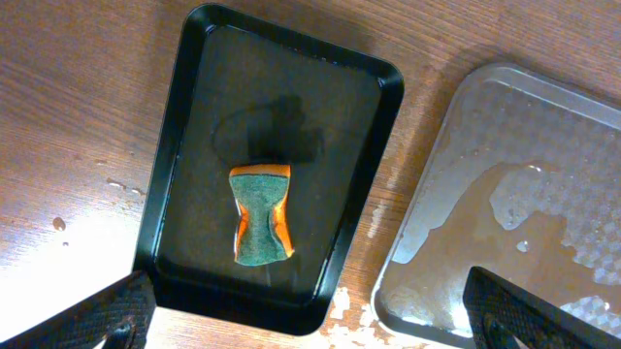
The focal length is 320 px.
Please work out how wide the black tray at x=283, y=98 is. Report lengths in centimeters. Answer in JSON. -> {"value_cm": 19.4}
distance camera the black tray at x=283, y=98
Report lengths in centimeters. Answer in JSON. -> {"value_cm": 30.0}
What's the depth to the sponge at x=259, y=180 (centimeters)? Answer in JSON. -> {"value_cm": 28.1}
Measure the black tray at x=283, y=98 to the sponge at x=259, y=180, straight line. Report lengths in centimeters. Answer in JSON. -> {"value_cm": 8.3}
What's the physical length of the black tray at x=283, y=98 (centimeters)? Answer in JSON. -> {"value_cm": 27.7}
